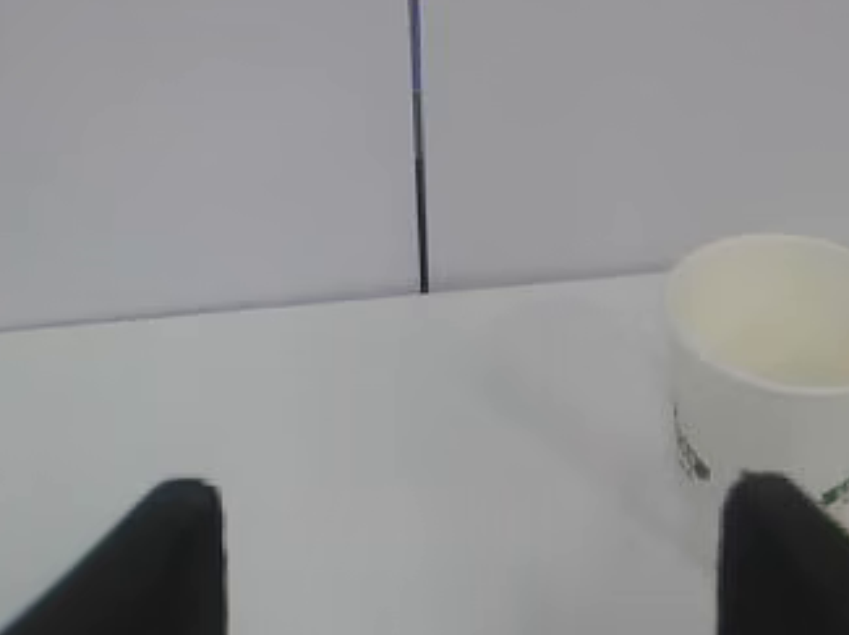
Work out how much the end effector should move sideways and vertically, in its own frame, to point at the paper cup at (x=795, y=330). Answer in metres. 0.129 to the right; 0.140 down
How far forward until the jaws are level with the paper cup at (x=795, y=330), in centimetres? 36.5
